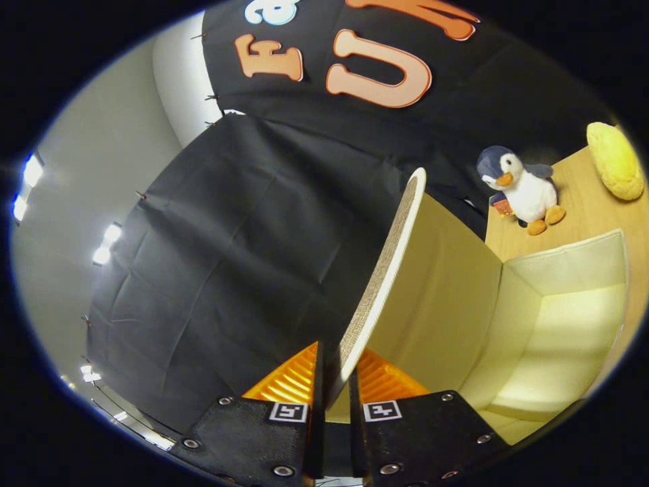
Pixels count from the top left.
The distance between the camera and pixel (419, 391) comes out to 72 mm.
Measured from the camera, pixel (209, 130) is 1007 mm away.
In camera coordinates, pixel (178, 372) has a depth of 591 mm.
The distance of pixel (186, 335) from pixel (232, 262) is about 381 mm.
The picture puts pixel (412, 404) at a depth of 59 mm.
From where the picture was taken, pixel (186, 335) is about 656 mm away.
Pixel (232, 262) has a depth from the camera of 769 mm.
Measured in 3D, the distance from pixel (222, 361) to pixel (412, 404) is 821 mm.
